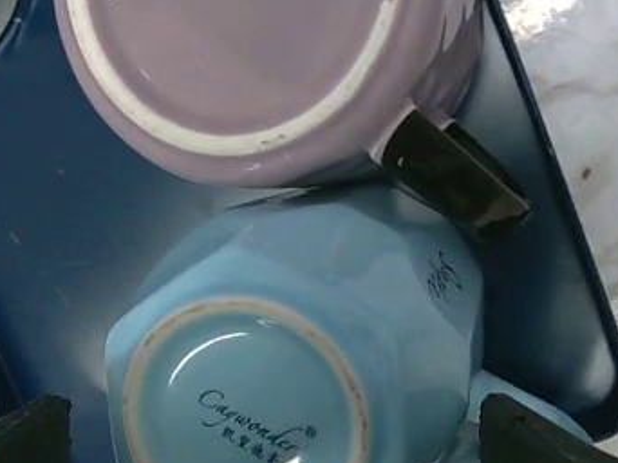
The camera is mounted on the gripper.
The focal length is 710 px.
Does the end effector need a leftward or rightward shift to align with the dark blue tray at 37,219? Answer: Left, no doubt.
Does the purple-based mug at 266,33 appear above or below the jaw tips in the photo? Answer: The purple-based mug at 266,33 appears above the jaw tips in the photo.
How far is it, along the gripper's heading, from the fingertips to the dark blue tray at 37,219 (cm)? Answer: Estimated 11.2 centimeters.
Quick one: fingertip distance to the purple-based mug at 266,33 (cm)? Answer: Looks like 7.6 centimeters.
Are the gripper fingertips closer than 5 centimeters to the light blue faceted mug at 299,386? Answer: Yes.
